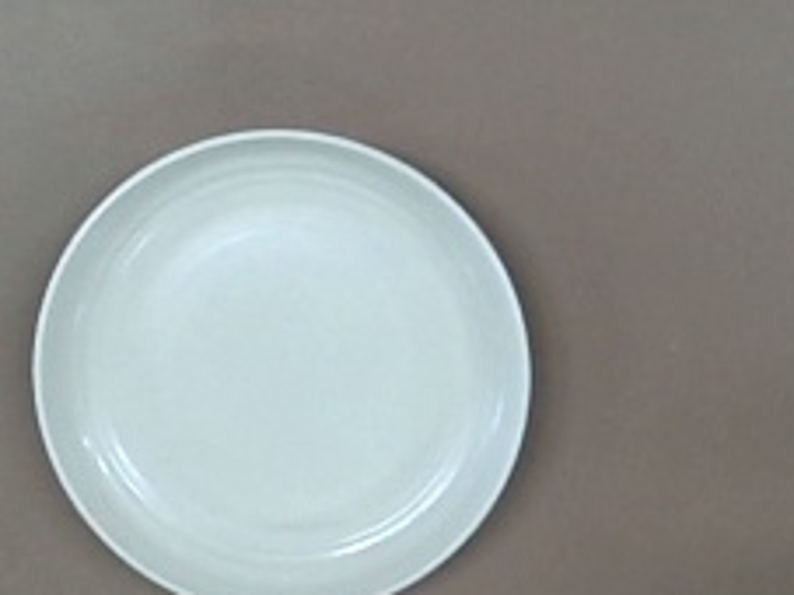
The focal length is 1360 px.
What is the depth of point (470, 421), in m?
0.554
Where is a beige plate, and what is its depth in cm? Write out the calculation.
Pixel: (285, 372)
Endpoints: (33, 374), (529, 374)
Apparent size = 529 - 33 = 496 px
Actual size: about 20.0 cm
Distance from the camera = focal length * actual size / apparent size = 1360 * 20.0 / 496 = 54.8 cm
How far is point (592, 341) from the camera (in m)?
0.559
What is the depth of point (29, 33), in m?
0.547
